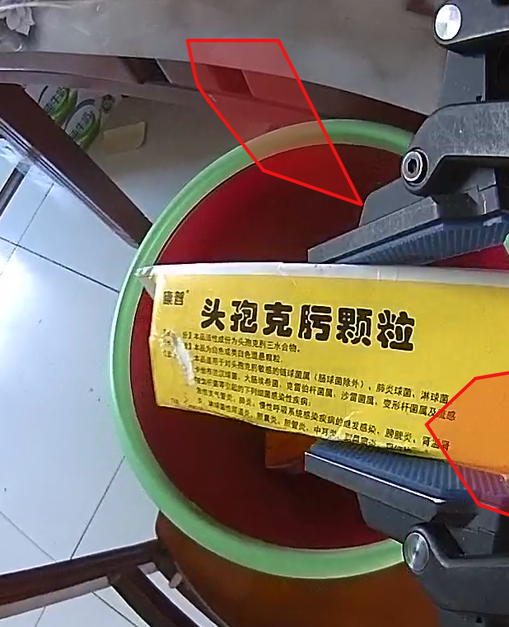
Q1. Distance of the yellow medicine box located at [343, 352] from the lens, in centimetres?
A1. 11.0

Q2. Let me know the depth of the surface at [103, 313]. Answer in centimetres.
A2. 110.7

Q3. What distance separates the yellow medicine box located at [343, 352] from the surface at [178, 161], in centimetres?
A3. 116.2

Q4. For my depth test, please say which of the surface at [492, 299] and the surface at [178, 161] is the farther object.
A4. surface at [178, 161]

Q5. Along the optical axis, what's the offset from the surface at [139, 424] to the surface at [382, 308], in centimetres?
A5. -16.6

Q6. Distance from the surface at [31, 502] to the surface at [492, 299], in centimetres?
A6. 114.7

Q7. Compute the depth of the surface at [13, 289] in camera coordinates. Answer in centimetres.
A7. 121.1

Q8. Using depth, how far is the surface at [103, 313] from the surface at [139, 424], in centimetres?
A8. 88.3

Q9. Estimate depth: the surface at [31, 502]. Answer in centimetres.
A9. 100.8

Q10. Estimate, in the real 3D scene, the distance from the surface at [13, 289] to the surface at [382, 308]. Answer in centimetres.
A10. 128.4

